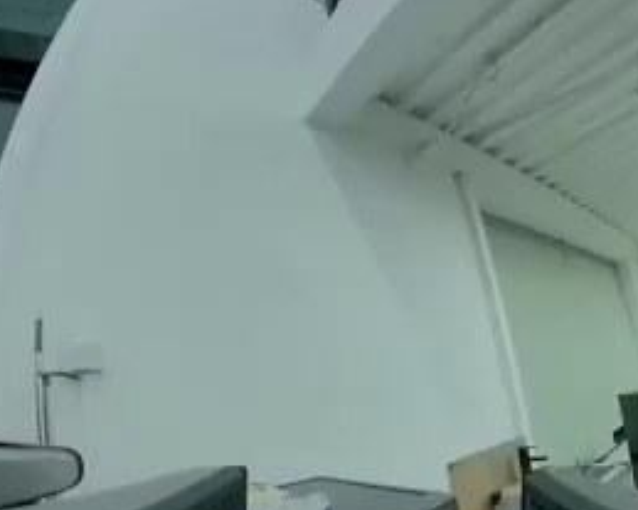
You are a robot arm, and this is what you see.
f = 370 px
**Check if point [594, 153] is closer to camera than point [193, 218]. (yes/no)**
no

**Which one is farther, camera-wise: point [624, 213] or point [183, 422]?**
Point [624, 213], I'd say.

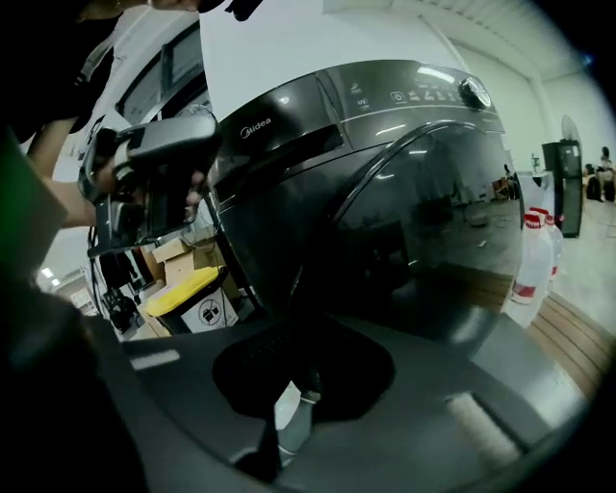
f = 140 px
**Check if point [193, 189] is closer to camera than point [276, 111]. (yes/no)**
yes

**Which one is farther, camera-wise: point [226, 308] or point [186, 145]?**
Point [226, 308], I'd say.

